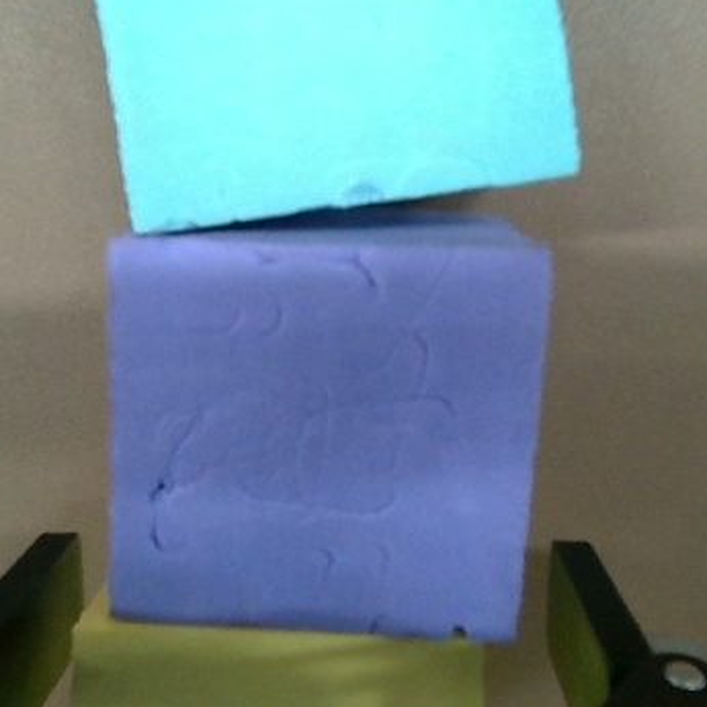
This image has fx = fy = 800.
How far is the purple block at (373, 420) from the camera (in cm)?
11.1
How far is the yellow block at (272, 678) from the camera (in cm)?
12.0
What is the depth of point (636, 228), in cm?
16.3
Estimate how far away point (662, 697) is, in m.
0.100
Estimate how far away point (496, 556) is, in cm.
11.4
